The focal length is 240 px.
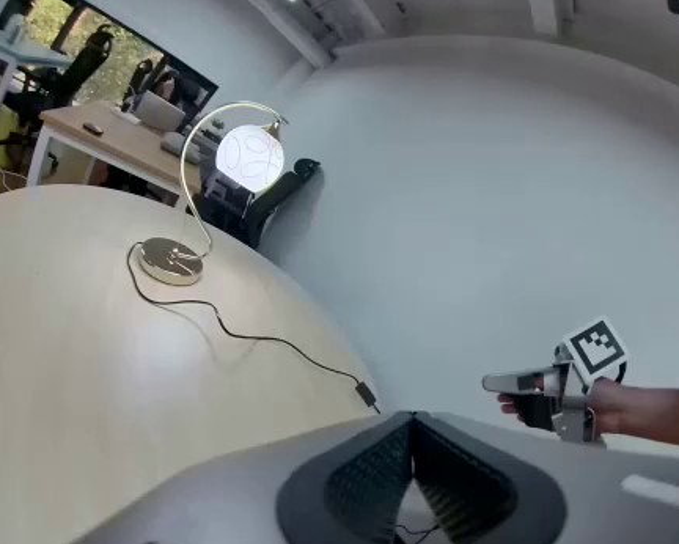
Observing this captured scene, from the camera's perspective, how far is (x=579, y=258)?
55.8cm

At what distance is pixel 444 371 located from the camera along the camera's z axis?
30.32 inches

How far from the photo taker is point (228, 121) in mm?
2966

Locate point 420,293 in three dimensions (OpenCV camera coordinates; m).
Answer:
(0.329, 0.085, 0.928)

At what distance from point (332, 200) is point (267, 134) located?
1.065 meters

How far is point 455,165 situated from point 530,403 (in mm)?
1079

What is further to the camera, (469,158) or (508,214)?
(469,158)

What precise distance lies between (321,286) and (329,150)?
104.7 centimetres

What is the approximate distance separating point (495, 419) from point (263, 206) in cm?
176.5

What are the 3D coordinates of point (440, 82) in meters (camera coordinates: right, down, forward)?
(0.568, -1.244, 1.235)

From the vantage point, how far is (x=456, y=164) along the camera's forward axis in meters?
0.992

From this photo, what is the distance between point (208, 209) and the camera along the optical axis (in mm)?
1532

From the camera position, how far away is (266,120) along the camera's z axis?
9.468ft

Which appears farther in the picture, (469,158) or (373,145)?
(373,145)

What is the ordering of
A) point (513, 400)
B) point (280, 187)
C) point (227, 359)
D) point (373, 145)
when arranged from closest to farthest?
1. point (513, 400)
2. point (227, 359)
3. point (373, 145)
4. point (280, 187)

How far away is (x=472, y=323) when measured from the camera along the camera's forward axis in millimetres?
756

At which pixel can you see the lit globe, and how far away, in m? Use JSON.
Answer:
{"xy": [249, 158], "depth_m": 0.417}

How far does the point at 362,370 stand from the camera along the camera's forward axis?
2.041 feet
